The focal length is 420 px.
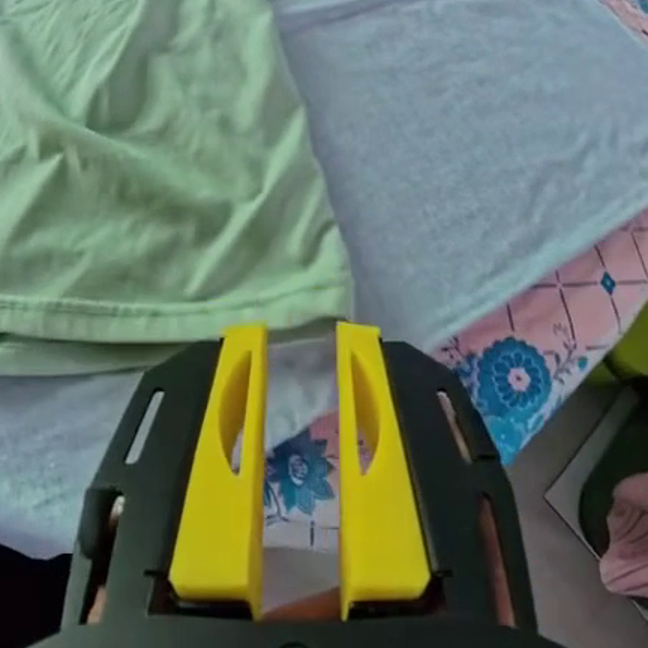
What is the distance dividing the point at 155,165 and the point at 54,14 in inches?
12.50

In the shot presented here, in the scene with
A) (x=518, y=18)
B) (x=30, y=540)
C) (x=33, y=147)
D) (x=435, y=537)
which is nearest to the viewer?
(x=435, y=537)

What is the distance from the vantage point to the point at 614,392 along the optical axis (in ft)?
4.426

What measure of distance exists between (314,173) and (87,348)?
0.669ft

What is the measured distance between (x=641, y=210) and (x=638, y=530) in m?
0.983

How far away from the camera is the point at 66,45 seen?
1.096 ft

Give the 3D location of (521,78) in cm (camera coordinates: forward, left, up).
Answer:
(35.6, -19.7, 24.3)

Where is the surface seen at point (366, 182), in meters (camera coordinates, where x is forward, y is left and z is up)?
(0.307, -0.033, 0.106)

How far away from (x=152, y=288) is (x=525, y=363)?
26.3cm

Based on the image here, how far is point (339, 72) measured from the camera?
1.112ft

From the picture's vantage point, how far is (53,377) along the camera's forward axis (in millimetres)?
247

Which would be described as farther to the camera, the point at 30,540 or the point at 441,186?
the point at 441,186

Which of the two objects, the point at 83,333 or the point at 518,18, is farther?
the point at 518,18

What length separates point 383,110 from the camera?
0.329 m

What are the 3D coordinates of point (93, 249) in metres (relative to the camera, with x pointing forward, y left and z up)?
(0.267, 0.161, 0.054)

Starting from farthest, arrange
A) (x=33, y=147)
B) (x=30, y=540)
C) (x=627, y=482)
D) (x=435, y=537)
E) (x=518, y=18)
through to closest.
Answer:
(x=627, y=482), (x=518, y=18), (x=33, y=147), (x=30, y=540), (x=435, y=537)

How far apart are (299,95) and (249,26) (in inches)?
3.75

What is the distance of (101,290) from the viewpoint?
0.261 metres

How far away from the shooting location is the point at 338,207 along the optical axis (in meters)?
0.298

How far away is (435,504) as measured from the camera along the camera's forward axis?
2.76 inches

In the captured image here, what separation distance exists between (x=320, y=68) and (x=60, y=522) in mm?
408

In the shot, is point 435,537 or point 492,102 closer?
point 435,537

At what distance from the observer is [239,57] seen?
1.066ft
